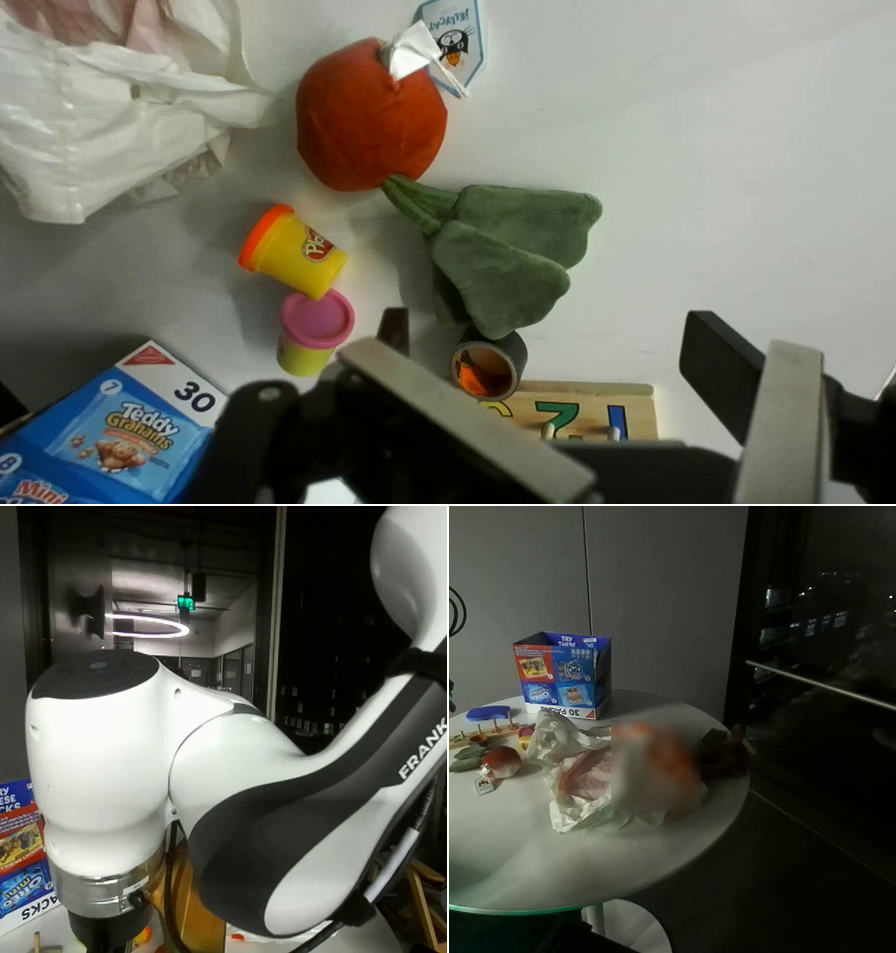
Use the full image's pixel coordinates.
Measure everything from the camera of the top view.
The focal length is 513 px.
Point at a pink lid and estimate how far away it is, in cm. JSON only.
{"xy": [318, 329], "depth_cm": 35.0}
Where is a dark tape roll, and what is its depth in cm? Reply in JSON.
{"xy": [490, 367], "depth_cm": 35.2}
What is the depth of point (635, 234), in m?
0.286
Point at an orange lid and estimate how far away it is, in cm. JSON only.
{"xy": [265, 235], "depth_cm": 32.1}
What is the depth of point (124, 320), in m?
0.482
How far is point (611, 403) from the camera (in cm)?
32.1
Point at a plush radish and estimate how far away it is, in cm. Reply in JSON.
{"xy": [371, 119], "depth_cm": 24.0}
